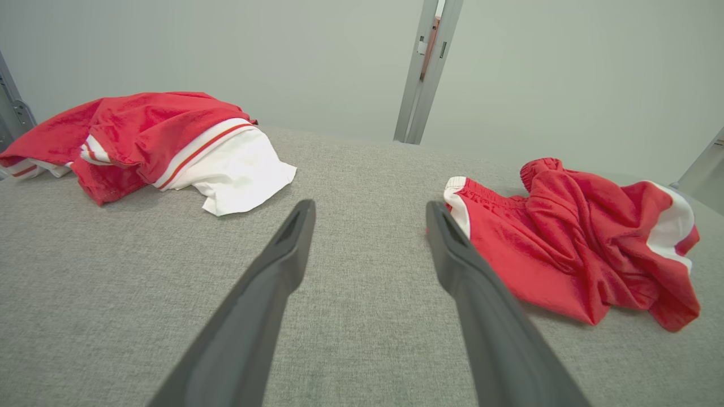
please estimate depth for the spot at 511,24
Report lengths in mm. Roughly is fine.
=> 613 millimeters.
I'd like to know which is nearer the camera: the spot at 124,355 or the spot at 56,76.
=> The spot at 124,355.
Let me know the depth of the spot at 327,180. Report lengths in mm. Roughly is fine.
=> 312 millimeters.
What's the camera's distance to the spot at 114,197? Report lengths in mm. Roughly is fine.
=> 240 millimeters.
